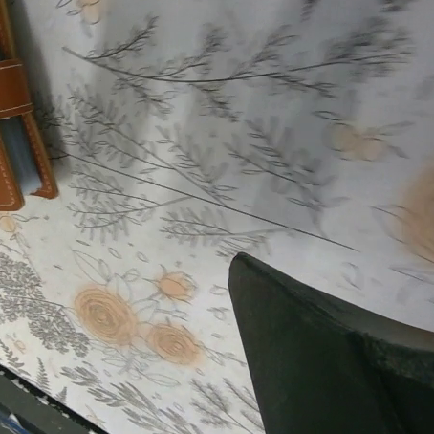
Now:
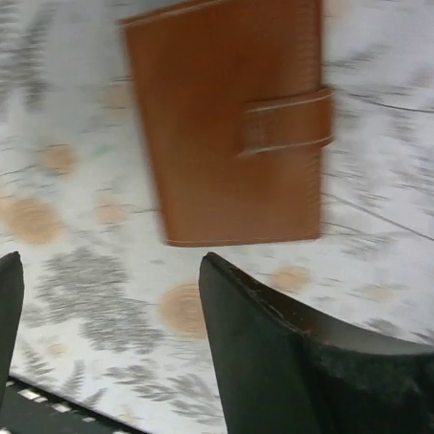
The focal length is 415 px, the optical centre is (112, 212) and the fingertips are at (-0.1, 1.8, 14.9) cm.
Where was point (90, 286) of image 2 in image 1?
[20, 289]
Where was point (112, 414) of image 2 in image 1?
[81, 413]
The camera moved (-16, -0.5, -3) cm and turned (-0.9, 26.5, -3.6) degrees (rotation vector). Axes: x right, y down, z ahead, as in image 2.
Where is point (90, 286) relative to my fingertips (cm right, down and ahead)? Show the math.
Same point in image 1: (20, 289)
Lens distortion: small
With the camera's turn undone = (20, 289) rotated by (0.9, -26.5, 3.6) degrees = (-230, 287)
Parallax in x = -230 − 90 = -320 px
Pixels from centre = -230 − 112 = -342 px
Depth = (focal length × move right − pixels from centre × move ahead) / parallax = (415 × (-16) − (-342) × (-3)) / (-320) = (-6640 − 1026) / (-320) = -7666 / (-320) = 24.0 cm
Right of the camera = (x − centre x) × depth / focal length = (90 − 112) × 24.0 / 415 = -1.3 cm
Down from the camera = (y − centre y) × depth / focal length = (286 − 212) × 24.0 / 415 = 4.3 cm
From the fingertips = (right, down, depth) − fingertips = (-1.3, 4.3, 24.0) − (-0.1, 1.8, 14.9) = (-1.2, 2.5, 9.1) cm
Between the fingers? no
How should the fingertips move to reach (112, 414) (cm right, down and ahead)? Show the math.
Same point in image 1: (81, 413)
Lens distortion: small
With the camera's turn undone = (81, 413) rotated by (0.9, -26.5, 3.6) degrees = (-150, 429)
Parallax in x = -150 − 112 = -262 px
Pixels from centre = -150 − 112 = -262 px
Depth = (focal length × move right − pixels from centre × move ahead) / parallax = (415 × (-16) − (-262) × (-3)) / (-262) = (-6640 − 786) / (-262) = -7426 / (-262) = 28.3 cm
Right of the camera ≈ 0.0 cm
Down from the camera ≈ 14.0 cm
From the fingertips = (right, down, depth) − fingertips = (0.0, 14.0, 28.3) − (-0.1, 1.8, 14.9) = (0.1, 12.2, 13.4) cm
Between the fingers? no
